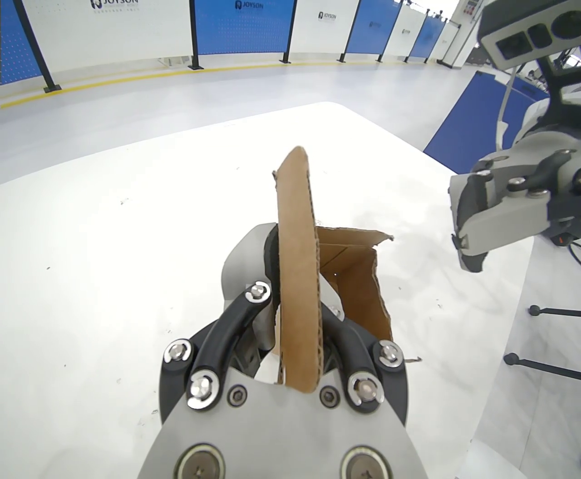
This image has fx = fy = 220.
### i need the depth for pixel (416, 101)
307.8 cm

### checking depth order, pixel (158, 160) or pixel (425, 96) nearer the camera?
pixel (158, 160)

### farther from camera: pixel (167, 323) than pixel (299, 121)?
nope

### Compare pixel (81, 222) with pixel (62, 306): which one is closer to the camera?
pixel (62, 306)

